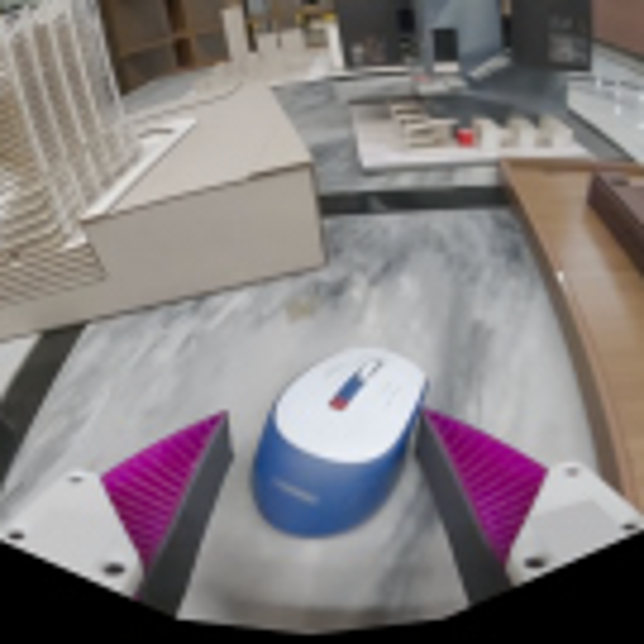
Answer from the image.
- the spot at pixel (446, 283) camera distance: 11 inches.
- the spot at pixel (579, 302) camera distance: 10 inches.
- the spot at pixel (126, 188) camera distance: 11 inches.
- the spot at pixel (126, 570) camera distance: 3 inches.
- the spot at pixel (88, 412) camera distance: 9 inches.
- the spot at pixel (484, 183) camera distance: 15 inches.
